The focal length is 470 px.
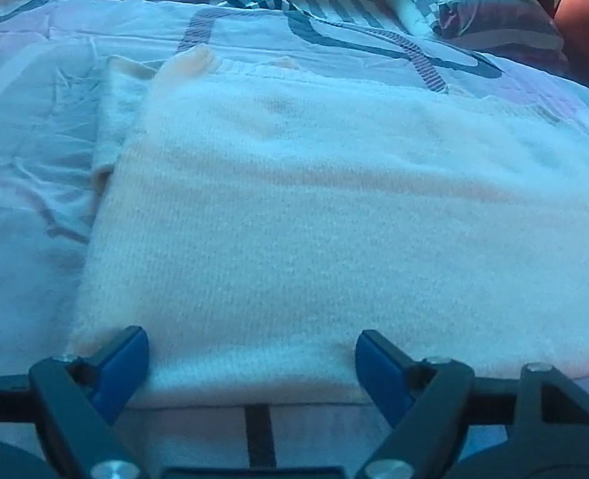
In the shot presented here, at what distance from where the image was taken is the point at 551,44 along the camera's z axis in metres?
1.29

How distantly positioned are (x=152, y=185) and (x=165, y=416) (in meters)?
0.11

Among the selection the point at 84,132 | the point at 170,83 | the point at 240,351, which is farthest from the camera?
the point at 170,83

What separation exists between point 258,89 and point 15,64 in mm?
211

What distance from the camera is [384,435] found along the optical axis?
0.15 m

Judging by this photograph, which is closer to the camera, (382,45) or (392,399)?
(392,399)

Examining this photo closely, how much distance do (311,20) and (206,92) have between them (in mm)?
276

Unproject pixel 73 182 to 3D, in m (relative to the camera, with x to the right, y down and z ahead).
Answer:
(-0.113, -0.029, 0.218)

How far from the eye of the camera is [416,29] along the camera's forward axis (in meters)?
1.48

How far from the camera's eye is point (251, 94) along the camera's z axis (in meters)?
0.31

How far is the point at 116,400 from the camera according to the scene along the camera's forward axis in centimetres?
11.5

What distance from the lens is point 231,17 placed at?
48.4 centimetres

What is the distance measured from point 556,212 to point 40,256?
302 millimetres

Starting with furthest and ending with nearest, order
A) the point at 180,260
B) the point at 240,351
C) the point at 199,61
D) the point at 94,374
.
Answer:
the point at 199,61 > the point at 180,260 > the point at 240,351 > the point at 94,374

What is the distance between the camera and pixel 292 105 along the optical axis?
30.8 cm

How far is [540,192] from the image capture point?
0.951 ft

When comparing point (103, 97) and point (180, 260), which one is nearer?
point (180, 260)

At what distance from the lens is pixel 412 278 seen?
8.07 inches

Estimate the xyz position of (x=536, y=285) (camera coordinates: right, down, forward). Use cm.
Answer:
(12.6, 2.4, 21.7)

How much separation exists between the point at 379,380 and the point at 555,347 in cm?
11.5

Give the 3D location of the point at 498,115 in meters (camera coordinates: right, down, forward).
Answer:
(0.184, -0.109, 0.376)

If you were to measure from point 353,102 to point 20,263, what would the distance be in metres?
0.24

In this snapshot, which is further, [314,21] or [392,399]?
[314,21]
